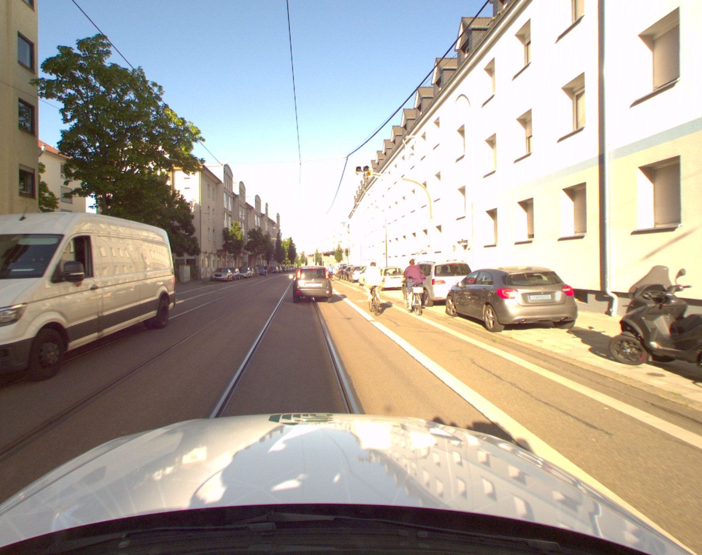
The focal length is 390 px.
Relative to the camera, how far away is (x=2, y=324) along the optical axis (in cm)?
458

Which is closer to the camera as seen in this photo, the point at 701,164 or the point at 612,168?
the point at 701,164

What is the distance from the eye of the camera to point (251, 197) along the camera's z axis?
245 ft

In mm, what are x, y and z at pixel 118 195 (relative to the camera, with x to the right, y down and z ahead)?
(-10001, -3460, 15421)

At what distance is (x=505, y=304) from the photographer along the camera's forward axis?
30.0ft

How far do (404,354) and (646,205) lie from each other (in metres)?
7.53

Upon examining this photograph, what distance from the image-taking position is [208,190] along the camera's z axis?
47.1 meters

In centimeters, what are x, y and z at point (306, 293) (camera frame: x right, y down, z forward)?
(-192, 63, 1547)

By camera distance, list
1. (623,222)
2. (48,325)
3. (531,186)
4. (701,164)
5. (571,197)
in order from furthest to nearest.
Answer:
1. (531,186)
2. (571,197)
3. (623,222)
4. (701,164)
5. (48,325)

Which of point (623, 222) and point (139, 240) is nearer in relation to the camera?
point (139, 240)

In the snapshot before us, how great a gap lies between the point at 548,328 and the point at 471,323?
175 cm

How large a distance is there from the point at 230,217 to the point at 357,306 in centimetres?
4642

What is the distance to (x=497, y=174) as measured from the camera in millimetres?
16976

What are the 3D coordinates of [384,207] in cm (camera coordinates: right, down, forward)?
(290, -702, 4025)

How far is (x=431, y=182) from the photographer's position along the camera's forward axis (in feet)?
82.3

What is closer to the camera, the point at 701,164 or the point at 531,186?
the point at 701,164

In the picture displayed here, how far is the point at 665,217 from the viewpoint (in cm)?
1024

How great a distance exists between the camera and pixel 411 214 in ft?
96.7

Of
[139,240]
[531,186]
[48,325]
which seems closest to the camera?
[48,325]

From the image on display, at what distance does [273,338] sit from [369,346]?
208 centimetres

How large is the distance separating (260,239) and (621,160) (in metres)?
59.7

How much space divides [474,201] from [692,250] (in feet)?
34.4

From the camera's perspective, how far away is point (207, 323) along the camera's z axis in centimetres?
1038
